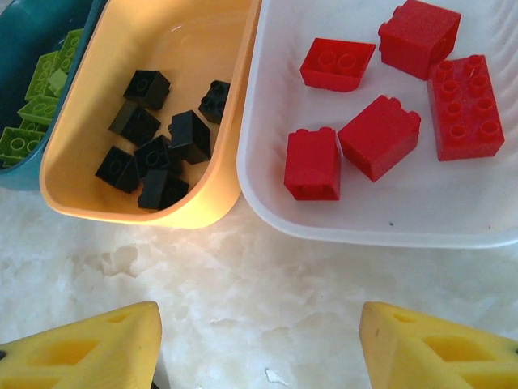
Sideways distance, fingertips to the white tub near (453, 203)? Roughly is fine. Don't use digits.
Right by one hundred twenty-one millimetres
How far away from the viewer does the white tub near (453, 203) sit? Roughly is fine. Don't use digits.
One hundred ninety-seven millimetres
